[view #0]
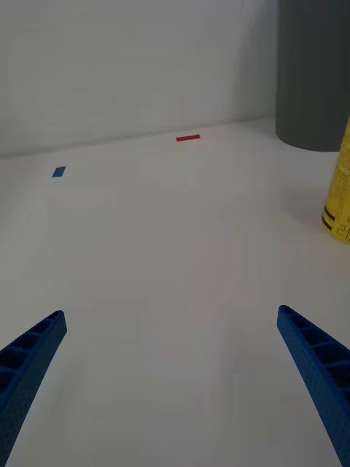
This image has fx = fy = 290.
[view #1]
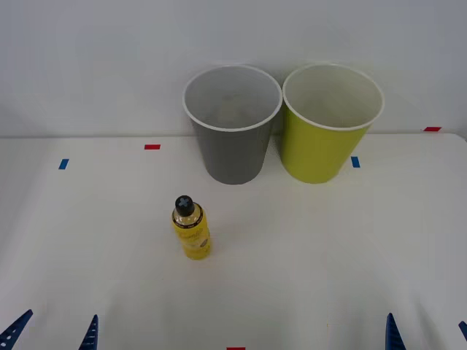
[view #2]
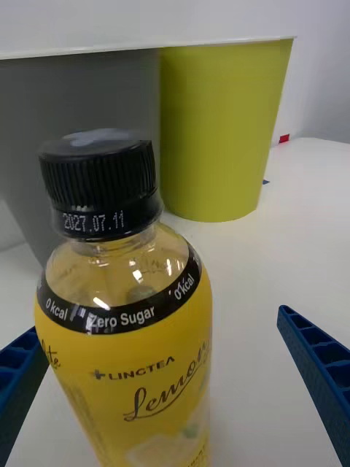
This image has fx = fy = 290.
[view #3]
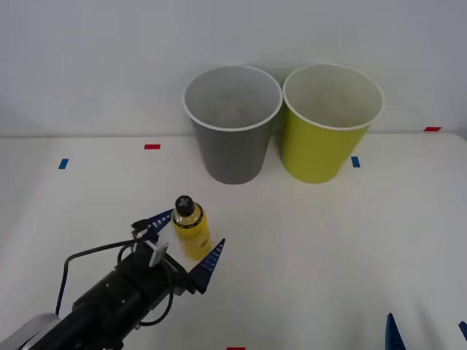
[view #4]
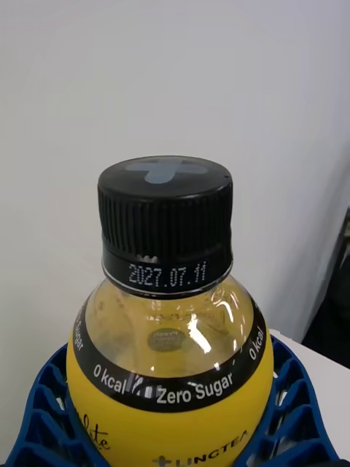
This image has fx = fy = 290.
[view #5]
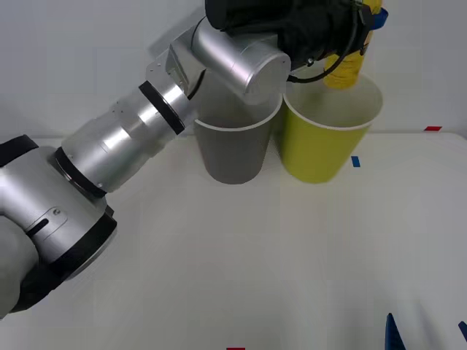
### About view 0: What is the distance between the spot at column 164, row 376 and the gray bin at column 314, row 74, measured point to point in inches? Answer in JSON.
{"result_in": 16.5}

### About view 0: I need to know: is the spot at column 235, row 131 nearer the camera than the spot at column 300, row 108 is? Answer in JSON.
{"result": false}

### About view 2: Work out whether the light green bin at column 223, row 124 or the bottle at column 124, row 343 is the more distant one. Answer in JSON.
{"result": "light green bin"}

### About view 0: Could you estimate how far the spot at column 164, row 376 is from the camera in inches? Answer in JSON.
{"result_in": 8.4}

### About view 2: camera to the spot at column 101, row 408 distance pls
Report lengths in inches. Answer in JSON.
{"result_in": 3.6}

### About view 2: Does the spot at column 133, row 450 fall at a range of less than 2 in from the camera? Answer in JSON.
{"result": false}

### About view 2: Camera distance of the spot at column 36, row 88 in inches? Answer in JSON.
{"result_in": 7.7}

